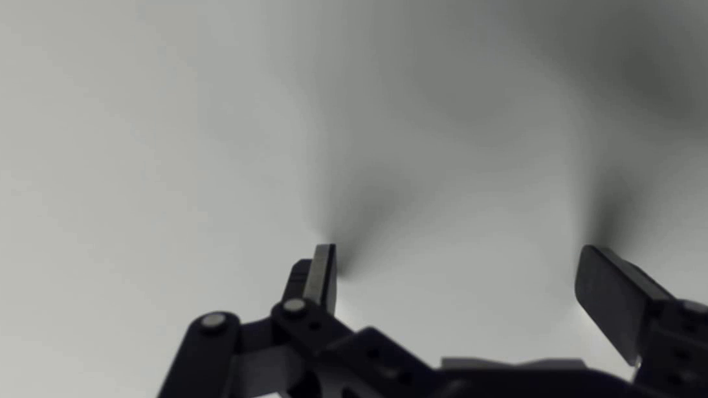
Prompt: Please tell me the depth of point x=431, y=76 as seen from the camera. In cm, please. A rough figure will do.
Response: 18 centimetres.

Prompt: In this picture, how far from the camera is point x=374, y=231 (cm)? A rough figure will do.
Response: 20 centimetres or so.

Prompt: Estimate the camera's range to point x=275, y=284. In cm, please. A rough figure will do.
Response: Close to 21 centimetres.

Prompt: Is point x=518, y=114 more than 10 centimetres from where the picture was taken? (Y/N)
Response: Y

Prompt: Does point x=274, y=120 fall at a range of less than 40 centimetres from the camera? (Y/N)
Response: Y

